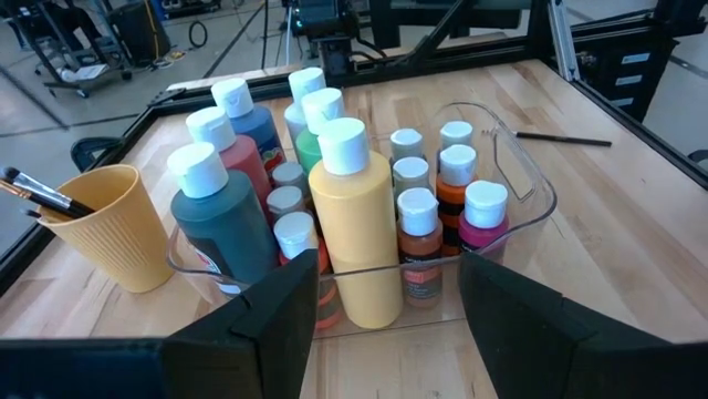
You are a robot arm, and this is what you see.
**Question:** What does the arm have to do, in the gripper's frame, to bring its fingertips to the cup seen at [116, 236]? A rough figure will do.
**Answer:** 0.22 meters to the left / 0.07 meters down / 0.18 meters forward

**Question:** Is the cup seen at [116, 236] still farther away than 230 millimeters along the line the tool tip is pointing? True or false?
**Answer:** false

